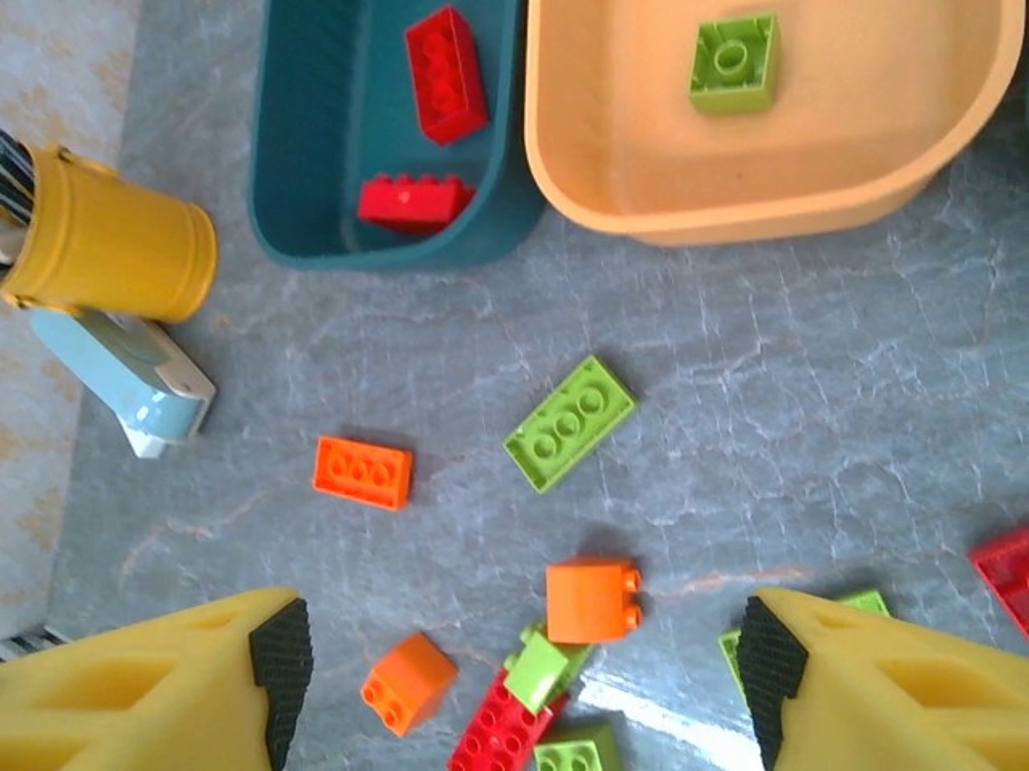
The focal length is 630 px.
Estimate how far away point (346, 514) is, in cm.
37.5
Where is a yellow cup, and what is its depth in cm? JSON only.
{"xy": [121, 244], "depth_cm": 40.0}
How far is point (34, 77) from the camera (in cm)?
54.0
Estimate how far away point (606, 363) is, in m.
0.303
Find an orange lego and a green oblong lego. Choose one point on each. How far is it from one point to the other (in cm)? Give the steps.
Orange lego: at (594, 603), depth ≈ 26.9 cm
Green oblong lego: at (571, 421), depth ≈ 30.1 cm
Offset across the image ≈ 7.6 cm
Depth offset = 30.1 - 26.9 = 3.2 cm
Total distance = sqrt(offset across the image^2 + depth offset^2) = sqrt(7.6^2 + 3.2^2) = 8.2 cm
